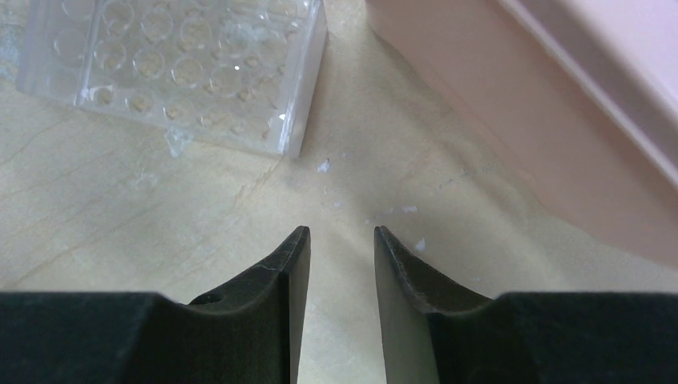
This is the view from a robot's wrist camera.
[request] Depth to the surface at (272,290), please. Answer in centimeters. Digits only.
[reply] 8.1
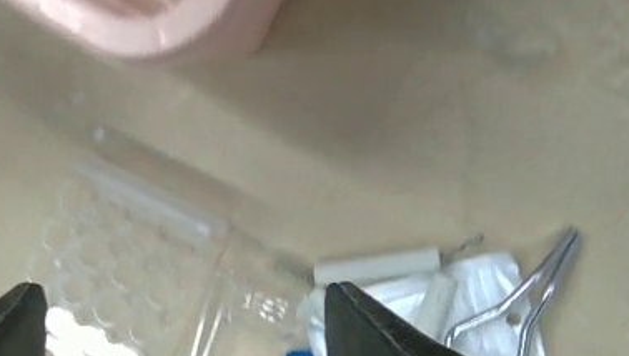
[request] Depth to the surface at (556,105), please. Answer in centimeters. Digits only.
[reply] 33.2
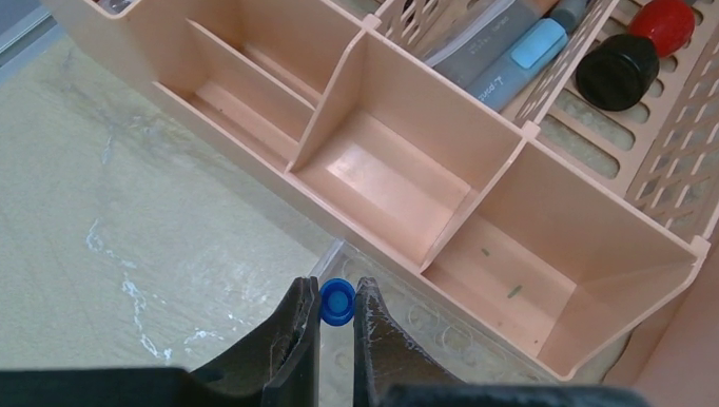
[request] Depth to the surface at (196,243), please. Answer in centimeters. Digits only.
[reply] 24.5
